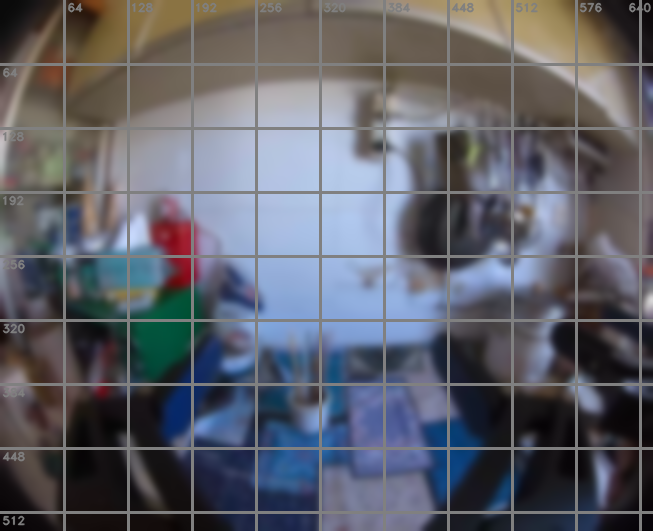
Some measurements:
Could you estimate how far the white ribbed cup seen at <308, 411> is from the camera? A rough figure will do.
It's about 18 inches away.
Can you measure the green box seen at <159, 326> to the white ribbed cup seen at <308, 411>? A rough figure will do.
About 16 inches, straight-line.
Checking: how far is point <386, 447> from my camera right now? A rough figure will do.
Depth: 17 inches.
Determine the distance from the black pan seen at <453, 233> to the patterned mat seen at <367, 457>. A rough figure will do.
About 23 inches, straight-line.
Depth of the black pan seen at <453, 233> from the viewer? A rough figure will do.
Somewhere near 23 inches.
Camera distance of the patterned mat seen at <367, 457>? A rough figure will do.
The depth is 16 inches.
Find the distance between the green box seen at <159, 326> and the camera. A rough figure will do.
It's roughly 20 inches from the lens.
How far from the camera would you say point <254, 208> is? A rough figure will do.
It's about 27 inches away.
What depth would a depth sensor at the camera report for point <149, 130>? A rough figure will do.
I'd estimate 25 inches.
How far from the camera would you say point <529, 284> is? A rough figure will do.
I'd say 27 inches.
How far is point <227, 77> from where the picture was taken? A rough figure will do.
It's 20 inches away.
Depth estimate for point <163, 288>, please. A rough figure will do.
Maybe 25 inches.
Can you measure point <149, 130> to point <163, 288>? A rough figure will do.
Around 22 inches, point to point.
